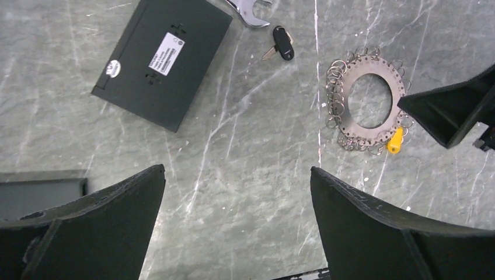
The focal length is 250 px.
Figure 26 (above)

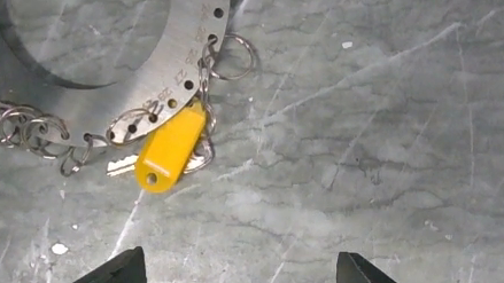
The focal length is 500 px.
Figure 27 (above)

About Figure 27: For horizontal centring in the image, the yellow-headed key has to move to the right.
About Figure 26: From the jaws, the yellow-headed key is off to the right as seen in the photo.
